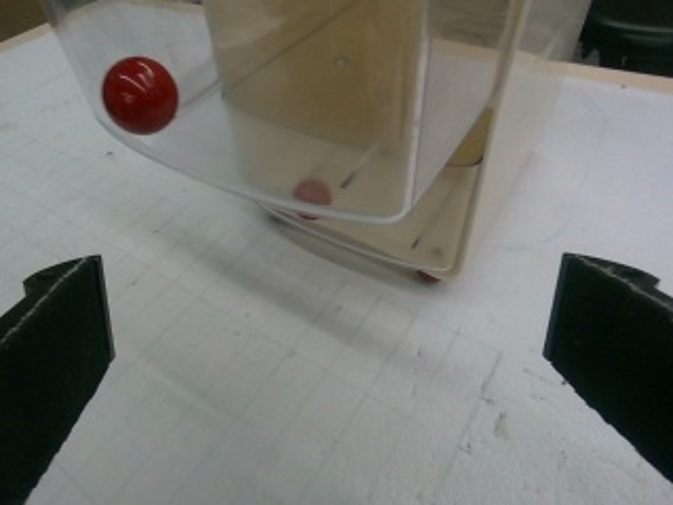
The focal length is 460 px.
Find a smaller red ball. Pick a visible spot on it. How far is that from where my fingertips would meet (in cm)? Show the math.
Where the fingertips would meet: pixel (314, 279), depth ≈ 11.2 cm
Smaller red ball: pixel (140, 89), depth ≈ 10.1 cm
Forward = object depth − fingertip depth = 10.1 − 11.2 = -1.1 cm
Right of the fingertips ≈ -3.9 cm
Down from the fingertips ≈ -4.2 cm
Straight-line distance = √(forward² + right² + down²) = √((-1.1)² + (-3.9)² + (-4.2)²) = 5.8 cm
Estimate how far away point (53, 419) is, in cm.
7.2
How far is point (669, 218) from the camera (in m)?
0.239
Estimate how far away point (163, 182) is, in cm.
31.0
